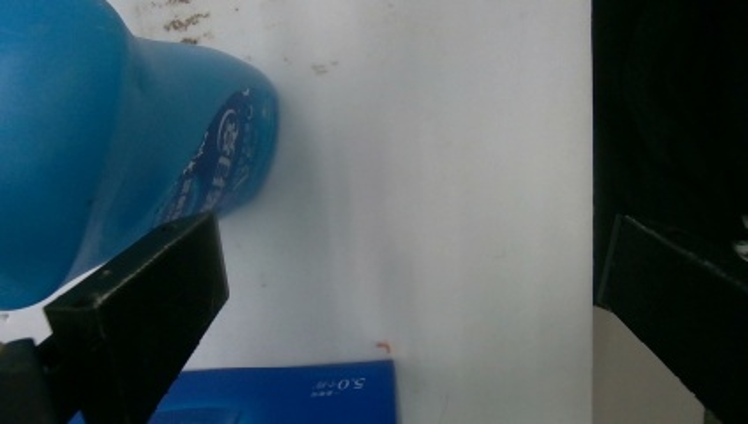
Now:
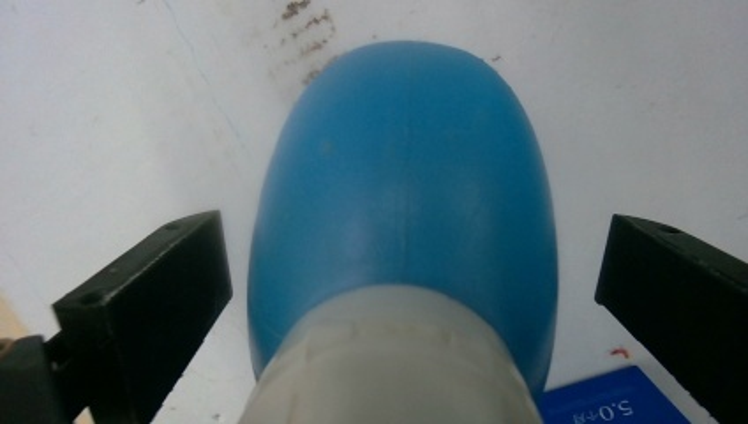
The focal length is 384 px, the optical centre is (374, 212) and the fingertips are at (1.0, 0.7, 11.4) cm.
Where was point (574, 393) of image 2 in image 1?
[334, 368]
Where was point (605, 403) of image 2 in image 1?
[348, 377]
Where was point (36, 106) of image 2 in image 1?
out of view
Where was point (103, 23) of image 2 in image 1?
out of view
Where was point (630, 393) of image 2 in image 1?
[372, 374]
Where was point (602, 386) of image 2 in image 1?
[357, 367]
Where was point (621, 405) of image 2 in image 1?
[358, 381]
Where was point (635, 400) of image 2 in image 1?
[370, 379]
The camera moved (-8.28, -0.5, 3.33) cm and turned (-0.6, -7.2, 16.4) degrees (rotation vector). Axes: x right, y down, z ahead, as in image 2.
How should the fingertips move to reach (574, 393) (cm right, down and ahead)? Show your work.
Match in image 1: (334, 368)
Lens distortion: small
With the camera's turn undone = (334, 368) rotated by (0.6, 7.2, -16.4) degrees = (427, 362)
Shift in x = 427 - 574 = -147 px
Pixels from centre = 427 - 374 = 53 px
Depth = (focal length × move right - pixels from centre × move ahead) / shift = (384 × (-8.28) - 53 × 3.33) / (-147) = (-3179.52 - 176.49) / (-147) = -3356.01 / (-147) = 22.8 cm
Right of the camera = (x - centre x) × depth / focal length = (574 - 374) × 22.8 / 384 = 11.9 cm
Down from the camera = (y - centre y) × depth / focal length = (393 - 212) × 22.8 / 384 = 10.7 cm
Offset = (right, down, depth) - fingertips = (11.9, 10.7, 22.8) - (1.0, 0.7, 11.4) = (10.9, 10.0, 11.4) cm
Between the fingers? no
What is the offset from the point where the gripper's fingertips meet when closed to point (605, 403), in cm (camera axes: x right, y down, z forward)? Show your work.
Match in image 1: (348, 377)
Lens distortion: small
With the camera's turn undone = (348, 377) rotated by (0.6, 7.2, -16.4) degrees = (443, 367)
Shift in x = 443 - 605 = -162 px
Pixels from centre = 443 - 374 = 69 px
Depth = (focal length × move right - pixels from centre × move ahead) / shift = (384 × (-8.28) - 69 × 3.33) / (-162) = (-3179.52 - 229.77) / (-162) = -3409.29 / (-162) = 21.0 cm
Right of the camera ≈ 12.8 cm
Down from the camera ≈ 10.6 cm
Offset = (right, down, depth) - fingertips = (12.8, 10.6, 21.0) - (1.0, 0.7, 11.4) = (11.8, 9.9, 9.6) cm
Between the fingers? no
